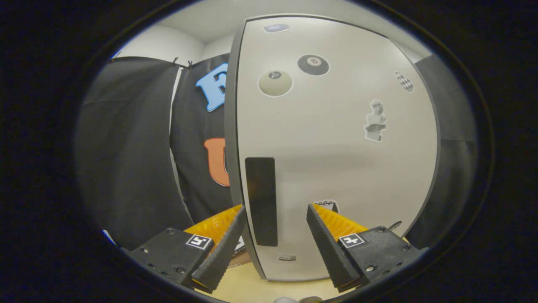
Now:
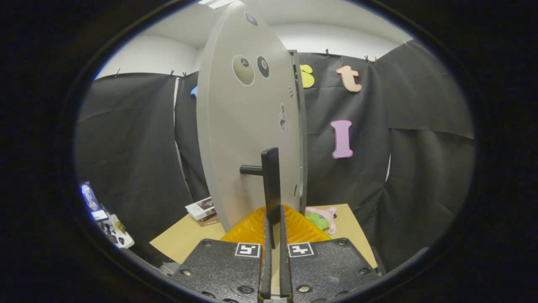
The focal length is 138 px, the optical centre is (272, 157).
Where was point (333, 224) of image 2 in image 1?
hidden
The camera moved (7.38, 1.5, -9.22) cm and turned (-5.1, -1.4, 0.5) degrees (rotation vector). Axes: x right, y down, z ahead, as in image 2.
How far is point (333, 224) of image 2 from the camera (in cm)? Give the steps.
Match in image 1: hidden, so can't triangulate
Depth by eye ≈ 18.0 cm
